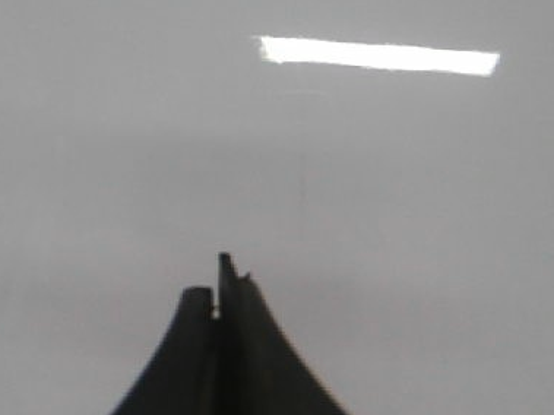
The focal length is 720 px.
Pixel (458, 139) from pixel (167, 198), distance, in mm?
roughly 126 millimetres
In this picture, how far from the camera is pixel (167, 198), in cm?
roughly 31.7 centimetres
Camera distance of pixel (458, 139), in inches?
roughly 12.1 inches
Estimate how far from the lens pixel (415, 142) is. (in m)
roughly 0.309 metres
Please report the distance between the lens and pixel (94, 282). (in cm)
roughly 32.4 centimetres
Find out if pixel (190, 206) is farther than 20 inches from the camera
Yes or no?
no
